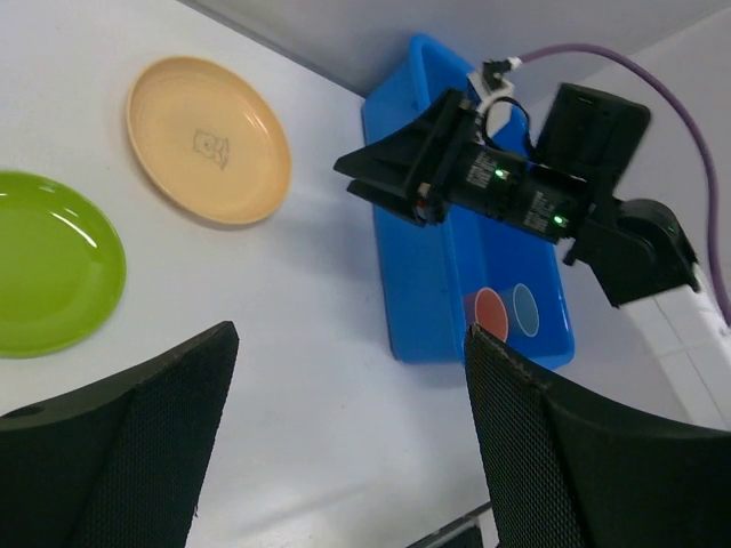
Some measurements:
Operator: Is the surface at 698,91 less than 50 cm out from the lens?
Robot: No
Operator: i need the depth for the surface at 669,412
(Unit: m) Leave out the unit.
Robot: 0.703
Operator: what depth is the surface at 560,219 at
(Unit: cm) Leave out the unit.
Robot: 34.7
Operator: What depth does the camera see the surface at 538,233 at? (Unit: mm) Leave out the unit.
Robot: 365
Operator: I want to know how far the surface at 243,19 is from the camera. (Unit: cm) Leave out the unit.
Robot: 61.2
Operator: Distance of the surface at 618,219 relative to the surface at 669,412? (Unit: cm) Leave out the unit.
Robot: 54.2
